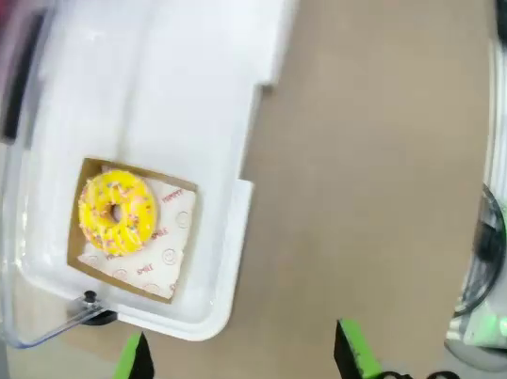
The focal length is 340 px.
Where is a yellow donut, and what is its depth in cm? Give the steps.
Pixel: (116, 187)
Opposite edges: (117, 170), (117, 255)
Apparent size = 255 - 170 = 85 px
Physical size ~ 9.2 cm
Depth = focal length * physical size / apparent size = 340 * 9.2 / 85 = 36.8 cm
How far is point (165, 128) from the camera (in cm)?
36.1
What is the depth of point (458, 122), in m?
0.30
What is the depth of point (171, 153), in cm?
36.2
